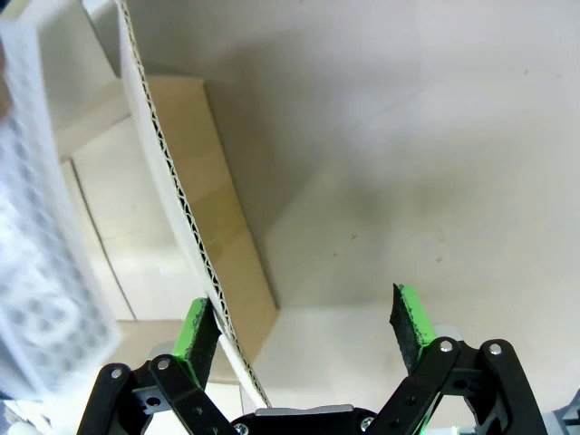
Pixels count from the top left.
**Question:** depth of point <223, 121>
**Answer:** Around 29.3 cm.

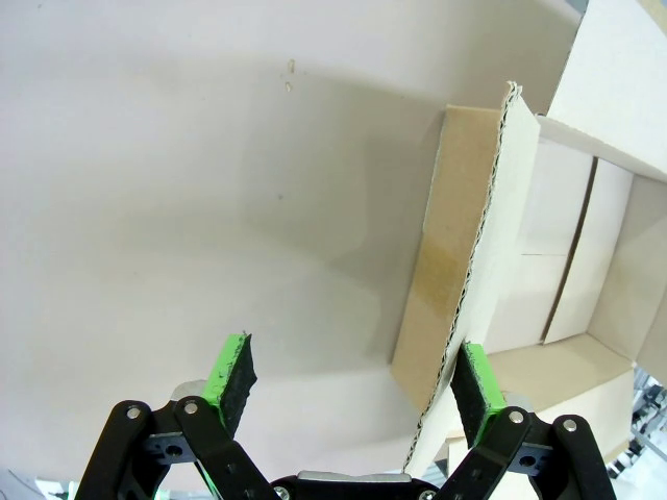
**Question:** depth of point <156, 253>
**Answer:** Around 25.0 cm.

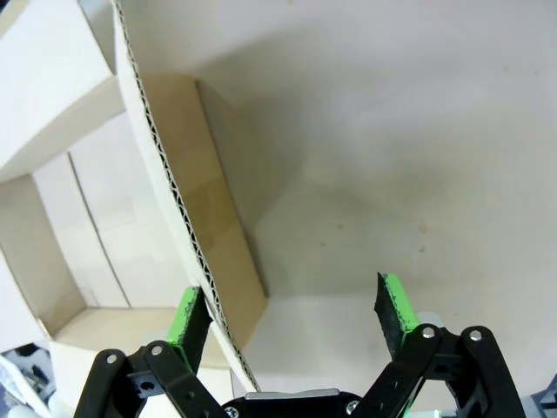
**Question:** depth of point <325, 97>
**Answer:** Around 25.9 cm.

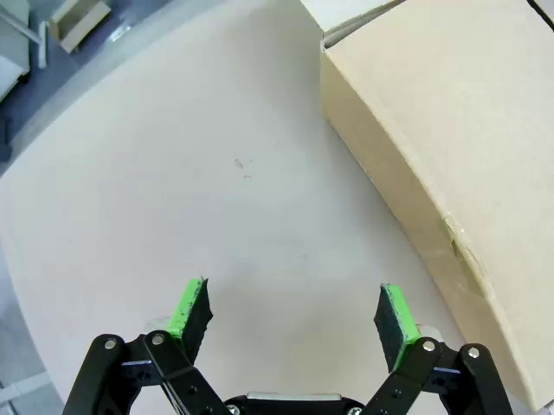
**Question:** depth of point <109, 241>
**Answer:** Around 26.2 cm.

